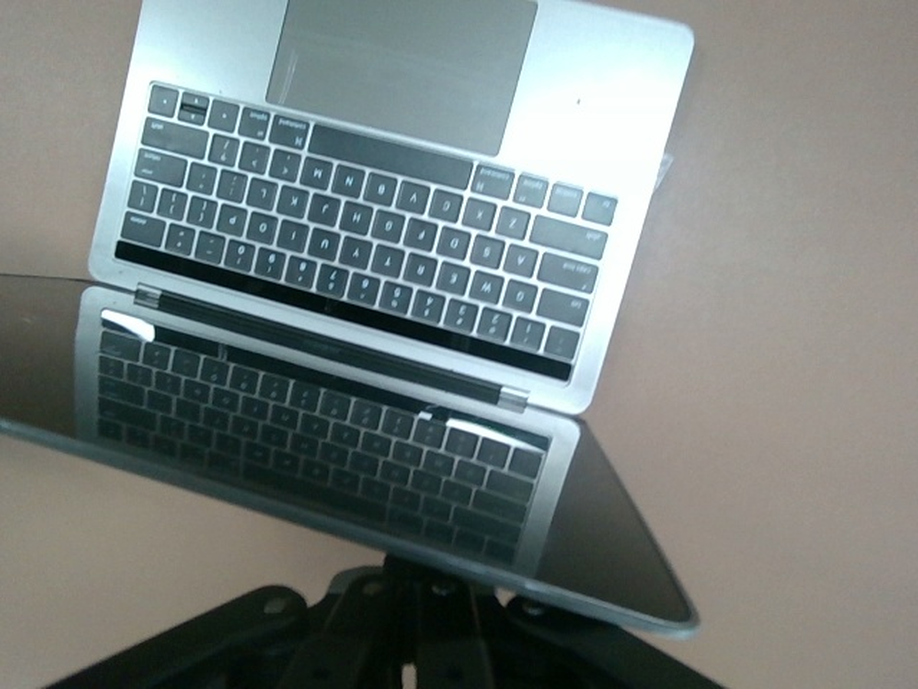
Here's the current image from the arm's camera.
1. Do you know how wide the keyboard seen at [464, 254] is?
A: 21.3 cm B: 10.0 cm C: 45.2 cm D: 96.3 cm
B: 10.0 cm
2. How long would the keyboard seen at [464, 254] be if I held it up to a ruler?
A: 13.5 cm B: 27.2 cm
B: 27.2 cm
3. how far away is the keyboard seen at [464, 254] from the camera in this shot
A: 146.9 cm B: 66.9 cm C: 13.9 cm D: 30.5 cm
D: 30.5 cm
